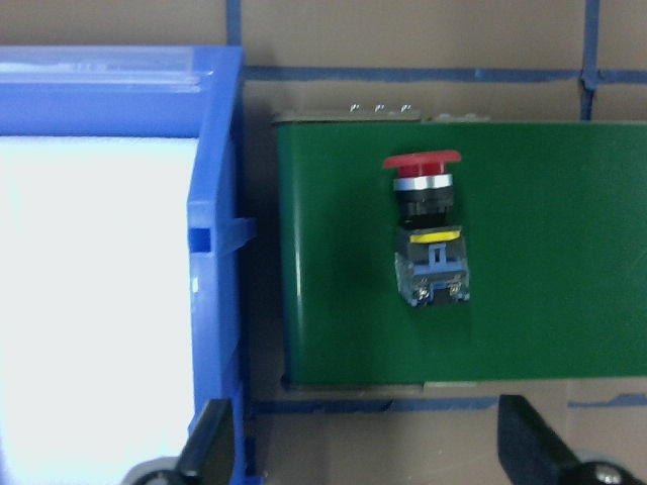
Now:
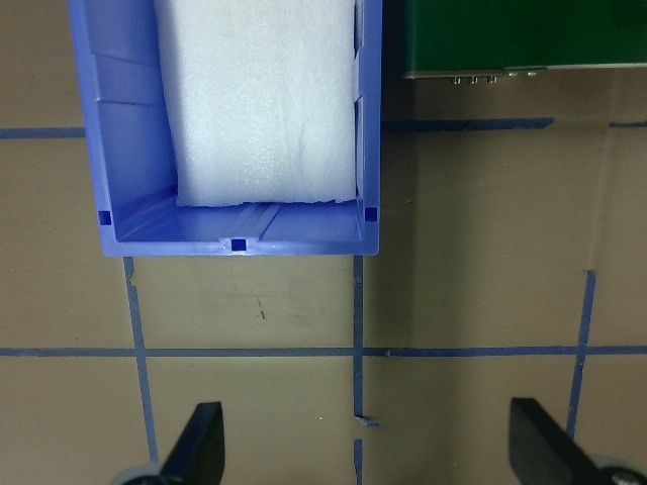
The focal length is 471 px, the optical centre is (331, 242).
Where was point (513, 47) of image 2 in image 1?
[432, 359]
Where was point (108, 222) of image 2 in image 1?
out of view
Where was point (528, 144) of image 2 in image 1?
[467, 429]
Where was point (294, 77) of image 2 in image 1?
[156, 365]
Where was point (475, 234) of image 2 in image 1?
out of view
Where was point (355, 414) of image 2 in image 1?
out of view
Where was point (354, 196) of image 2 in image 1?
out of view
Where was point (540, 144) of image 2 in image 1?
[482, 428]
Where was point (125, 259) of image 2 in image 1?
out of view
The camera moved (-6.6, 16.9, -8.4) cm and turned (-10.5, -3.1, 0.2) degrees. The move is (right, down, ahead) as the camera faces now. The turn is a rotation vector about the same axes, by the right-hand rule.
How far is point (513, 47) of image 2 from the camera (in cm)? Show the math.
In image 1: (432, 359)
Lens distortion: small
Corrected for the turn = (432, 359) rotated by (10.5, 3.1, -0.2) degrees = (456, 271)
Shift in y = 271 − 47 = 224 px
Pixels from centre = 271 − 242 = 29 px
Depth = (focal length × move down − pixels from centre × move ahead) / shift = (471 × 16.9 − 29 × (-8.4)) / 224 = (7959.9 − (-243.6)) / 224 = 8203.5 / 224 = 36.6 cm
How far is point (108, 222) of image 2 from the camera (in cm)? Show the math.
In image 1: out of view, so can't triangulate
Depth by eye ≈ 34.2 cm
